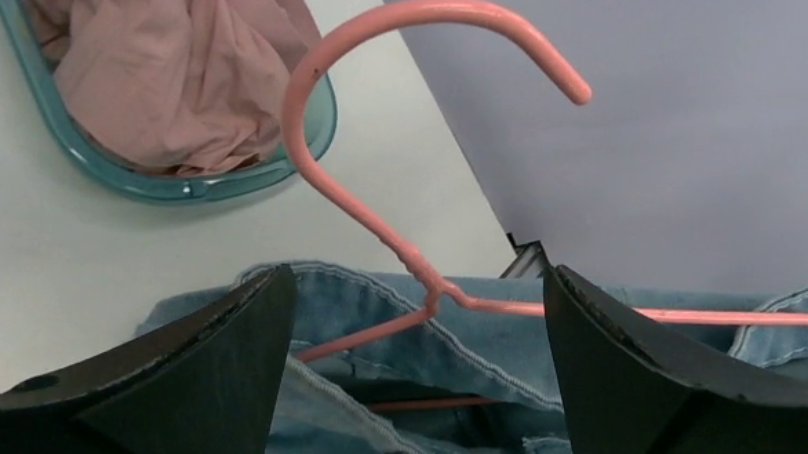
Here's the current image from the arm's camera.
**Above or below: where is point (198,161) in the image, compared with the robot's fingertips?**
In the image, point (198,161) is above the robot's fingertips.

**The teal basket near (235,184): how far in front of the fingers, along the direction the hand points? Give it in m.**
To be level with the teal basket, the gripper must still advance 0.218 m.

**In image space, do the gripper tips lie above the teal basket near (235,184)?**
No.

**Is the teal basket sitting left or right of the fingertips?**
In this image, the teal basket sits on the gripper's left.

